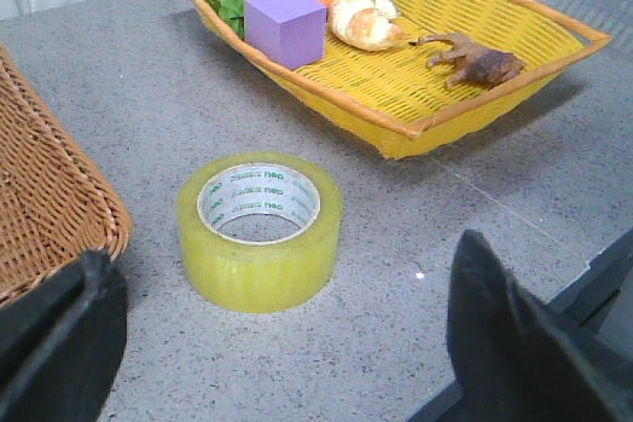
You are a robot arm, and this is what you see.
> If the robot kept only the left half of the image, would the part of the brown wicker basket near 12,198 still be visible?
(A) no
(B) yes
(B) yes
> If this photo were converted to a disparity image with closer points shown lighter, which would be darker, the tape or the purple block near 283,17?
(A) the tape
(B) the purple block
(B) the purple block
> A mislabeled point sits on the croissant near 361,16 although it was supposed to mark the tape. Is the mistake an offset to the right or left?
(A) left
(B) right
(B) right
